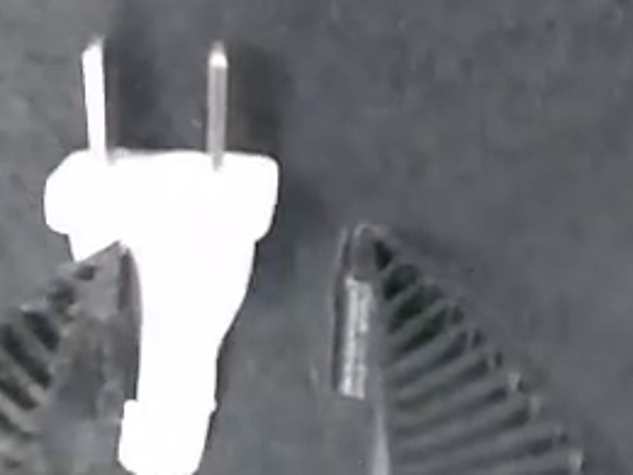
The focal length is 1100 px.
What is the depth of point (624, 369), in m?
0.123
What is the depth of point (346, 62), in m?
0.113
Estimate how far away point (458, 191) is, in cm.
11.7
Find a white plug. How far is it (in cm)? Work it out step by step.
Position in the image: (188, 213)
Edge pixels: (46, 223), (250, 280)
Span in the image = sqrt((250 - 46)^2 + (280 - 223)^2) = 212 px
Actual span ≈ 2.3 cm
Depth = focal length * actual span / span in the image = 1100 * 2.3 / 212 = 11.9 cm
